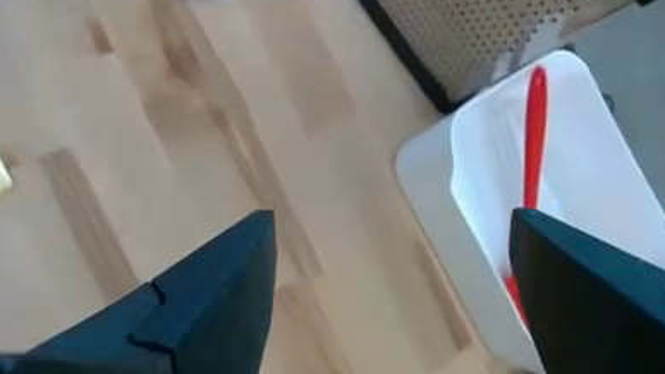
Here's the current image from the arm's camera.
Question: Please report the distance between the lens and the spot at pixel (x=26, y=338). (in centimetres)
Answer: 29.3cm or so.

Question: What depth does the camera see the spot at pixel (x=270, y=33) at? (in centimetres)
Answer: 37.3cm.

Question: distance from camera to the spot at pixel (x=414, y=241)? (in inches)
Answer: The camera is 15.4in from the spot at pixel (x=414, y=241).

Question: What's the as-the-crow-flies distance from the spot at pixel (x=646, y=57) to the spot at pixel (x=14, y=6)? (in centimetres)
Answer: Approximately 201.9cm.

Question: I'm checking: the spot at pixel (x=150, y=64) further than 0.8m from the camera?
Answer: no

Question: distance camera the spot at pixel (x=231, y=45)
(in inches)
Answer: It's about 14.2in away.

